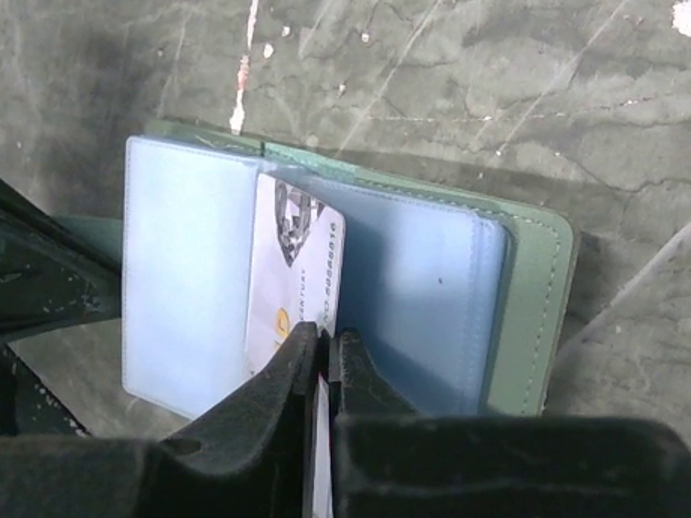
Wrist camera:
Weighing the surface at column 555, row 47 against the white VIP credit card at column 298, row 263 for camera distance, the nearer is the surface at column 555, row 47.
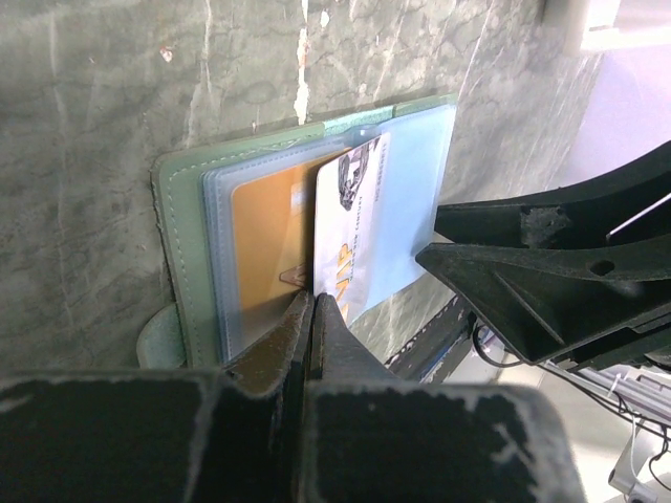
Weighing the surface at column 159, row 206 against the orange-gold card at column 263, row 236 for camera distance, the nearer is the surface at column 159, row 206.
